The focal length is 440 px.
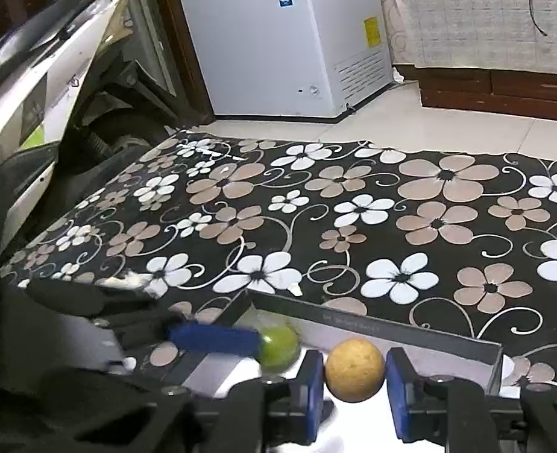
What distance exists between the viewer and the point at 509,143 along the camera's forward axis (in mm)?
1364

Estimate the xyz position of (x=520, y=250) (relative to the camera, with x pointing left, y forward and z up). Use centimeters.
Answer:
(-18.5, 30.9, -1.7)

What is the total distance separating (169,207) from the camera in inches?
21.40

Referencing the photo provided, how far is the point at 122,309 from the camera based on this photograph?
0.706ft

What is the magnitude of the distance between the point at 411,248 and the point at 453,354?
0.15m

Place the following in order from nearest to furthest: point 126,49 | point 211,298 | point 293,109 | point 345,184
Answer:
point 211,298, point 345,184, point 126,49, point 293,109

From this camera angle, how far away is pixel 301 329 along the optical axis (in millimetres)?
275

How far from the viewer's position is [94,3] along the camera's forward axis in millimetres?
1077

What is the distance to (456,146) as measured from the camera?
4.717ft

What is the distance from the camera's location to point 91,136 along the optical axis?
1.20m

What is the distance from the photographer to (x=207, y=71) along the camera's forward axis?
7.212 feet

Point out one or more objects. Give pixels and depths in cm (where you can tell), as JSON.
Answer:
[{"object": "green fruit", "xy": [280, 348]}, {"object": "black floral cloth", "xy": [405, 218], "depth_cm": 38.6}, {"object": "round tan fruit", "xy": [354, 370], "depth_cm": 12.7}]

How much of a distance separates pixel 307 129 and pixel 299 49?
1.138ft

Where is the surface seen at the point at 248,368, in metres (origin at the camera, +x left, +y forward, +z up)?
(0.022, 0.289, -0.094)

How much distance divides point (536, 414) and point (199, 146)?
664mm

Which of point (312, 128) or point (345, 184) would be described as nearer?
point (345, 184)

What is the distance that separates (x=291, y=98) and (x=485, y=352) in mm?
1866

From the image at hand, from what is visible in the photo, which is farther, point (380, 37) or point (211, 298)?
point (380, 37)
